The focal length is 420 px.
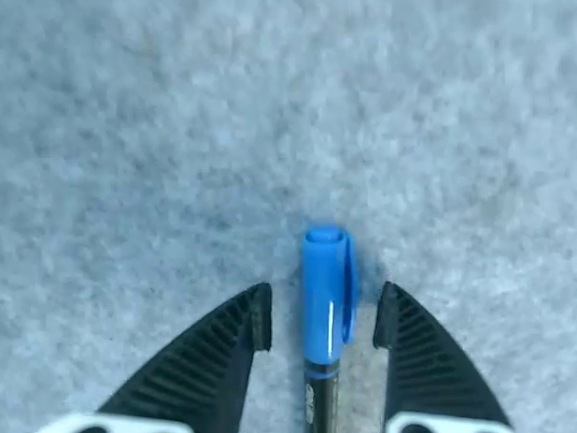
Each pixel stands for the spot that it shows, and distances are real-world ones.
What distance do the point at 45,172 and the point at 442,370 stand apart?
0.368 feet

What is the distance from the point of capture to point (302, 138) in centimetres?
11.2

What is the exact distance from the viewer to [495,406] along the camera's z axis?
0.262 feet

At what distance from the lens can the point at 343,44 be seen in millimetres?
103

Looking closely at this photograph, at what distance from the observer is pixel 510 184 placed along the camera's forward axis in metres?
0.114

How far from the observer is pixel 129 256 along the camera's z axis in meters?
0.125

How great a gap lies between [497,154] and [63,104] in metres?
0.114

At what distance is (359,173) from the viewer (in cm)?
11.5

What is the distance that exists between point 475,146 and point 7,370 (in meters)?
0.163

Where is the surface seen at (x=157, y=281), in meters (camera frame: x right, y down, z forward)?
(-0.039, 0.019, 0.128)

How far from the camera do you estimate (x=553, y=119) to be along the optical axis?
107mm

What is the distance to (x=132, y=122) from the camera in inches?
4.39

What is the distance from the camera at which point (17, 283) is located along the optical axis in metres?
0.130

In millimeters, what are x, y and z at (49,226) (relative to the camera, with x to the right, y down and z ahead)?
(-68, 3, 123)

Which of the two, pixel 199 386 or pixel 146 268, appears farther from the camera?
pixel 146 268

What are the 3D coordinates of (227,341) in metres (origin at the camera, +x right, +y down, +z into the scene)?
(-0.015, 0.030, 0.102)

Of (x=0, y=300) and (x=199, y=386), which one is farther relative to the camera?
(x=0, y=300)

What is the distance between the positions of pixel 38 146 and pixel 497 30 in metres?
0.120

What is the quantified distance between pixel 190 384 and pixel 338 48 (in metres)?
0.084

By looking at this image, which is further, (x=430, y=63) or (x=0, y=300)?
(x=0, y=300)

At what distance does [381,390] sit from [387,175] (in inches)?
2.98
